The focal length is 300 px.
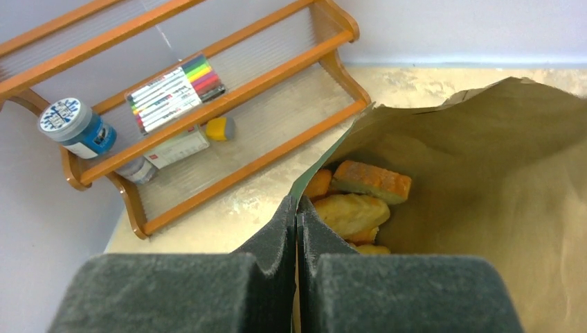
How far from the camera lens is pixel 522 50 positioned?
0.583m

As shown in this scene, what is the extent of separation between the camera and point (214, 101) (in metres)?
0.463

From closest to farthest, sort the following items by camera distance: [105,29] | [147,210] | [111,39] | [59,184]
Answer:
[111,39] → [105,29] → [59,184] → [147,210]

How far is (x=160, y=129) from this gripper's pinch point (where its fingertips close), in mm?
374

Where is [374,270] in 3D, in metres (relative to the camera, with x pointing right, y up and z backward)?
(0.009, -0.011, -0.034)

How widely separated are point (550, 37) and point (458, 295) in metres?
0.736

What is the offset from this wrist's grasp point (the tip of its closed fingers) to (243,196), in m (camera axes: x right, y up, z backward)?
(-0.101, -0.032, -0.401)

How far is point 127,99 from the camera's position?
484 mm

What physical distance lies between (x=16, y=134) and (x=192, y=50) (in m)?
0.422

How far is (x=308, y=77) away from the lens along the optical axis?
0.666m

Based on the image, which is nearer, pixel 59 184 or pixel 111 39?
pixel 111 39

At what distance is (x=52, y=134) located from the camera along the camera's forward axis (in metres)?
0.396

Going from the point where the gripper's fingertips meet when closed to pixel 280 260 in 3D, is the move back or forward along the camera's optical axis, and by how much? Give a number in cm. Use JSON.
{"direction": "back", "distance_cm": 7.5}

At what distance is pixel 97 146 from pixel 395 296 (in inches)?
20.02

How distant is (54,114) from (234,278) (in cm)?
50.9

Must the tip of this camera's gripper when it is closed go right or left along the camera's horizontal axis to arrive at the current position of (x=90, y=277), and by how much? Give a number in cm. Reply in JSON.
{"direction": "left", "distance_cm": 2.2}

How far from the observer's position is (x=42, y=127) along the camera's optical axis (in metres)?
0.398

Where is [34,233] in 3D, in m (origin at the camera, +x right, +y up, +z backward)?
(-0.407, -0.096, -0.453)

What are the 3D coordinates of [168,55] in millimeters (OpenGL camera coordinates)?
(-324, 285, -735)

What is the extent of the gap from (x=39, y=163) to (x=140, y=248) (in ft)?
0.676

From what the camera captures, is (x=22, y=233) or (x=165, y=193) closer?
(x=22, y=233)

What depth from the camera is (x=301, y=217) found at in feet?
0.367

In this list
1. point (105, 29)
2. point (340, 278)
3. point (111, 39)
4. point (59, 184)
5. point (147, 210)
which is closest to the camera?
point (340, 278)

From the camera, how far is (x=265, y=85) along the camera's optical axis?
1.568ft

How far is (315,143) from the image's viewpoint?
58.1 centimetres

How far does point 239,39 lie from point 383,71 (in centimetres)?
31.0

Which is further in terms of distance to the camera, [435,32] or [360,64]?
[360,64]
